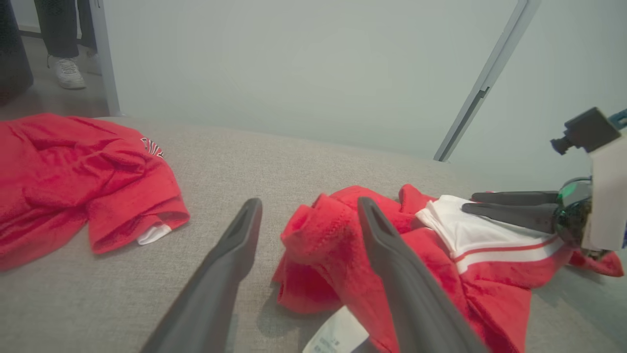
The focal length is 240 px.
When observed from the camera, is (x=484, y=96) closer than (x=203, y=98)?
No

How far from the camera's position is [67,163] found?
0.192m

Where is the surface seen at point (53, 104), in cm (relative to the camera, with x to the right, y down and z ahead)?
(-120.2, -31.5, 107.5)

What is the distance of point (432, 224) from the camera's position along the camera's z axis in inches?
8.27

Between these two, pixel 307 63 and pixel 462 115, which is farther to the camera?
pixel 462 115

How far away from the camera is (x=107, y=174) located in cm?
18.4

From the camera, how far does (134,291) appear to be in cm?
14.6

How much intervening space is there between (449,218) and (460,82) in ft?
2.105

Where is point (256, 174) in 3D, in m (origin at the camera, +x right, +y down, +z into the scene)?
(-0.063, 0.003, 0.276)

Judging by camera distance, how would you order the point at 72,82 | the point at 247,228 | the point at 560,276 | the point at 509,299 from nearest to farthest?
the point at 247,228
the point at 509,299
the point at 560,276
the point at 72,82

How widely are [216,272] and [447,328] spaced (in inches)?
2.36

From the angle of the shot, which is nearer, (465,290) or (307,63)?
(465,290)

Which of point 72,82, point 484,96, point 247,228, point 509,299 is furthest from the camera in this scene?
point 72,82

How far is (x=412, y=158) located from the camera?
0.444 metres

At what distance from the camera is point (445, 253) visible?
0.193m

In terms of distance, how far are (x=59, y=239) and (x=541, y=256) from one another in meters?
0.370

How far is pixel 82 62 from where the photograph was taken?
1392 millimetres

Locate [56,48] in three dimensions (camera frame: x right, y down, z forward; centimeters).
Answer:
(-128.6, -62.2, 114.6)

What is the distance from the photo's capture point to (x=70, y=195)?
16.4 cm

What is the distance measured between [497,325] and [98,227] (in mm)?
274

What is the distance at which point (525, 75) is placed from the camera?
0.708 m

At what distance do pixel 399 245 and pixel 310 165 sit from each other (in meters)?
0.252

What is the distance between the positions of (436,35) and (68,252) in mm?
779
